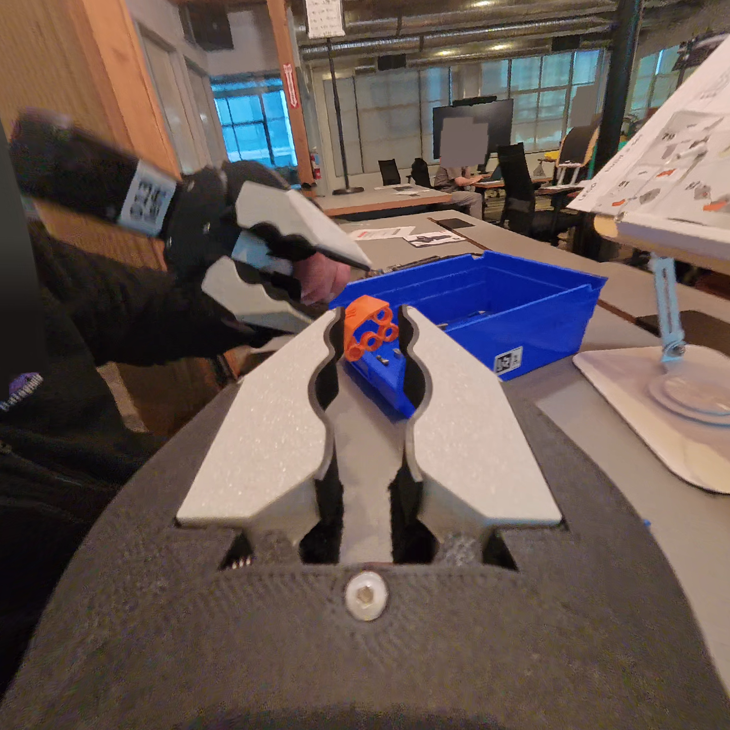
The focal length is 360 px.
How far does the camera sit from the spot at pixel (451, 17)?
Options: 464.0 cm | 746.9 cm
464.0 cm

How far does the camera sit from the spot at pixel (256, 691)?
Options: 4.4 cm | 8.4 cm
4.4 cm

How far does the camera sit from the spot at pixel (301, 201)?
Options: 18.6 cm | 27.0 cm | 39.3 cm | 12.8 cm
18.6 cm

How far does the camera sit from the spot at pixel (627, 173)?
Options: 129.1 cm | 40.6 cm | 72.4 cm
40.6 cm

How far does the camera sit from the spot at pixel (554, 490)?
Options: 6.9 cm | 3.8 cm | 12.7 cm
6.9 cm

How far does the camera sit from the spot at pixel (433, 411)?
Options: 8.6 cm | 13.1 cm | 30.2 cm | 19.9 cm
8.6 cm

